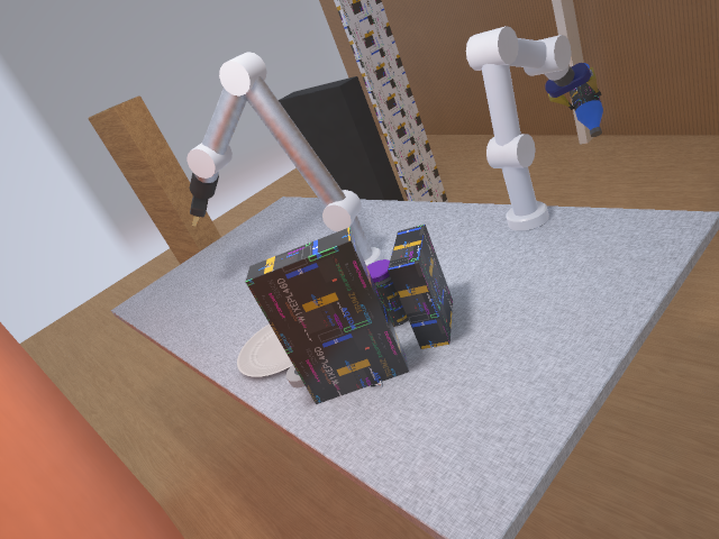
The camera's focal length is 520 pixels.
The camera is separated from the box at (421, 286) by 0.985m.
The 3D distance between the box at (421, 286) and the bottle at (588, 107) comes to 0.820m.
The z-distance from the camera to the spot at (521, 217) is 1.304m.
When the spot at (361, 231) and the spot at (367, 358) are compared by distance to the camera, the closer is the spot at (367, 358).
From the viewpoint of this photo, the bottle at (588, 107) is 1.417m away.
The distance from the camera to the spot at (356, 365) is 1.007m.
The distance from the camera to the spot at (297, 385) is 1.115m.
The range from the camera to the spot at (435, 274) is 1.065m.
